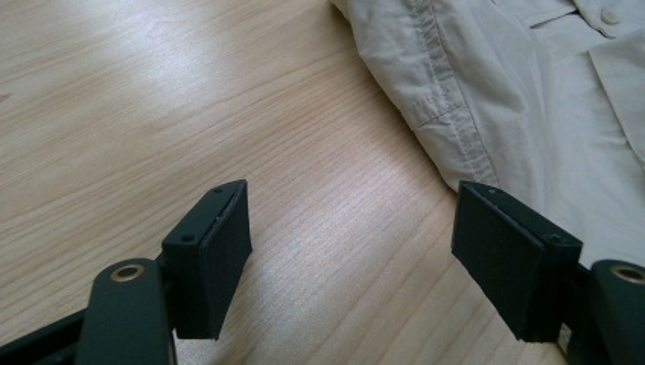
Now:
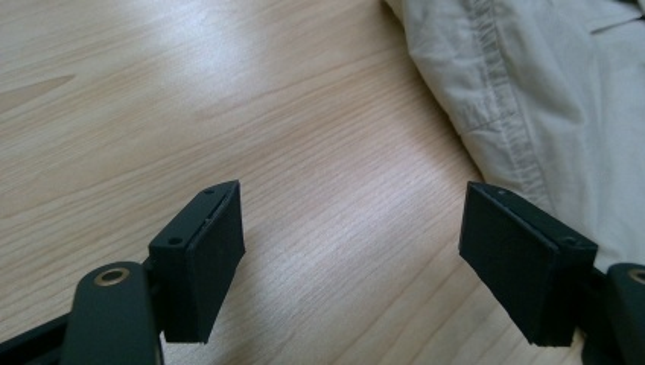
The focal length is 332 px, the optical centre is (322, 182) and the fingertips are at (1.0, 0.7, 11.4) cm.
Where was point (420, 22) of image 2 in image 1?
[366, 22]
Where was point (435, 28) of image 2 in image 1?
[381, 28]
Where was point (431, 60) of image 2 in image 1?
[379, 58]
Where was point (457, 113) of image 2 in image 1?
[407, 109]
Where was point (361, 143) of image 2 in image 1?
[317, 146]
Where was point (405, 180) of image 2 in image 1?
[362, 179]
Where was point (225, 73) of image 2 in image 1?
[176, 84]
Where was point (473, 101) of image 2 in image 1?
[422, 96]
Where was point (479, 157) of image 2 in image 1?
[432, 151]
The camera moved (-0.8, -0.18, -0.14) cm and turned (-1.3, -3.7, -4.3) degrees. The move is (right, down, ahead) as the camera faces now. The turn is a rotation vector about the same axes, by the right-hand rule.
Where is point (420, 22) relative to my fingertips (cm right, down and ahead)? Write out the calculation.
Match in image 1: (366, 22)
Lens distortion: small
With the camera's turn undone = (366, 22) rotated by (1.3, 3.7, 4.3) degrees = (401, 15)
Parallax in x = 401 - 420 = -19 px
Pixels from centre = 401 - 322 = 79 px
Depth = (focal length * move right - pixels from centre * move ahead) / parallax = (332 * (-0.8) - 79 * (-0.14)) / (-19) = (-265.6 - (-11.06)) / (-19) = -254.54 / (-19) = 13.4 cm
Right of the camera = (x - centre x) * depth / focal length = (420 - 322) * 13.4 / 332 = 4.0 cm
Down from the camera = (y - centre y) * depth / focal length = (22 - 182) * 13.4 / 332 = -6.5 cm
Offset = (right, down, depth) - fingertips = (4.0, -6.5, 13.4) - (1.0, 0.7, 11.4) = (3.0, -7.2, 2.0) cm
Is that point where the fingertips would close? no
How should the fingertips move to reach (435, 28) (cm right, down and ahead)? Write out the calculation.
Match in image 1: (381, 28)
Lens distortion: small
With the camera's turn undone = (381, 28) rotated by (1.3, 3.7, 4.3) degrees = (416, 22)
Parallax in x = 416 - 435 = -19 px
Pixels from centre = 416 - 322 = 94 px
Depth = (focal length * move right - pixels from centre * move ahead) / parallax = (332 * (-0.8) - 94 * (-0.14)) / (-19) = (-265.6 - (-13.16)) / (-19) = -252.44 / (-19) = 13.3 cm
Right of the camera = (x - centre x) * depth / focal length = (435 - 322) * 13.3 / 332 = 4.5 cm
Down from the camera = (y - centre y) * depth / focal length = (28 - 182) * 13.3 / 332 = -6.2 cm
Offset = (right, down, depth) - fingertips = (4.5, -6.2, 13.3) - (1.0, 0.7, 11.4) = (3.5, -6.9, 1.9) cm
Is that point where the fingertips would close? no
